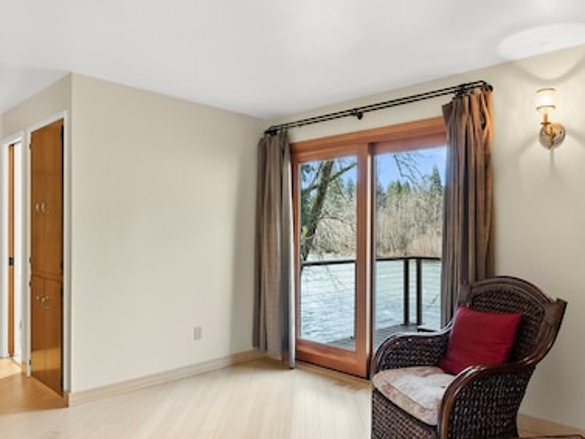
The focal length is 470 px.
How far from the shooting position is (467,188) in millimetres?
3114

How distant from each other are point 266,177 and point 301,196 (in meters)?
0.39

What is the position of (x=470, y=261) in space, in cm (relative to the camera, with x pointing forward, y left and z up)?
(303, -120, -28)

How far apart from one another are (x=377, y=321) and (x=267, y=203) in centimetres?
153

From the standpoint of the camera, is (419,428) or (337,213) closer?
(419,428)

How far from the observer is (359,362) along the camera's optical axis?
3.98 m

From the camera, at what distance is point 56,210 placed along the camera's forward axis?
149 inches

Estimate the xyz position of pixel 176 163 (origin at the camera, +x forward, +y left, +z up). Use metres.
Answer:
(4.17, 0.97, 0.47)

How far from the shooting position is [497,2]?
2314 millimetres

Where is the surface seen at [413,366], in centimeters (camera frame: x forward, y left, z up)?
(263, -71, -86)

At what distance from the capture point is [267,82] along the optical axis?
3.70 metres

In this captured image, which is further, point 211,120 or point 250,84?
point 211,120

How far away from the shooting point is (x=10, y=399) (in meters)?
3.71

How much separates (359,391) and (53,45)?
3.21 metres

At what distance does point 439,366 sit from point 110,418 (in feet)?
7.32

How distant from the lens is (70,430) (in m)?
3.09

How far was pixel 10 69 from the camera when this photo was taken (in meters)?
3.63

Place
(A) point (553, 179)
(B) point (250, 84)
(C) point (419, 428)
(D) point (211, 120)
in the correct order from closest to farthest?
(C) point (419, 428)
(A) point (553, 179)
(B) point (250, 84)
(D) point (211, 120)

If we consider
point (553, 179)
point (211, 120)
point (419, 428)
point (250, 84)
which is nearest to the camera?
point (419, 428)

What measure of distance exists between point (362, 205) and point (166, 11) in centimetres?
213

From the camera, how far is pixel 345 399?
11.6ft

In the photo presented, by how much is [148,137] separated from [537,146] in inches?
116

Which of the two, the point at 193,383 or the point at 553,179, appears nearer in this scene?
the point at 553,179
